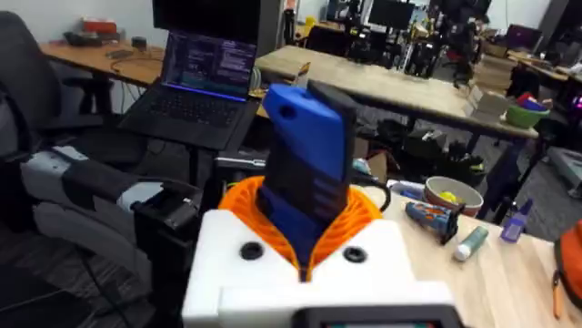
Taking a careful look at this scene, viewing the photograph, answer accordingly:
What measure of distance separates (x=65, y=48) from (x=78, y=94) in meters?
0.298

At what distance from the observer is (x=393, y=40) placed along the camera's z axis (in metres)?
4.374

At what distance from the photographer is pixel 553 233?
237.9cm

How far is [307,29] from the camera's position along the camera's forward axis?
13.056 feet

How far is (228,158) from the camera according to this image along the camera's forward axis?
26.9cm

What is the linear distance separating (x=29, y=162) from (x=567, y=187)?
3.950 m

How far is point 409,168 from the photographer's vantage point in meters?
2.422

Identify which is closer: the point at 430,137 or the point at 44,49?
the point at 44,49

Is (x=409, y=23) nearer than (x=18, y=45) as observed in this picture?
No

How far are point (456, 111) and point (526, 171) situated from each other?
521 millimetres

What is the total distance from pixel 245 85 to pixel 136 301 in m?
1.004

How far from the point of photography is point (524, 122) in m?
1.871

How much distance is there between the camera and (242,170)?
0.271 metres

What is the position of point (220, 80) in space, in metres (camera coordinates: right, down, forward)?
(-0.247, -0.260, 1.104)

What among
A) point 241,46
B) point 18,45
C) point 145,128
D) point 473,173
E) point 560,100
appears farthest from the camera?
point 560,100

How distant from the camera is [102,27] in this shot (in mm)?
1945

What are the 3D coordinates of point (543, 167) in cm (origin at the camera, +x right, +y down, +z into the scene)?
(256.3, 8.5, 343.1)

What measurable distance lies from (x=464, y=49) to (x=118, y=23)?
5075 millimetres

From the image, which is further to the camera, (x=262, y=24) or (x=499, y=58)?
(x=262, y=24)

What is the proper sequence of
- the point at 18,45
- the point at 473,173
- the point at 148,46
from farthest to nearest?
1. the point at 473,173
2. the point at 148,46
3. the point at 18,45

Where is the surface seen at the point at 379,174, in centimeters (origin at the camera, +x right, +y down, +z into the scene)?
(26.7, 4.9, 105.1)

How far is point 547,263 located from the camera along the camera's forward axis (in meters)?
0.723

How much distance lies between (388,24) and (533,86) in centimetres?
173.1
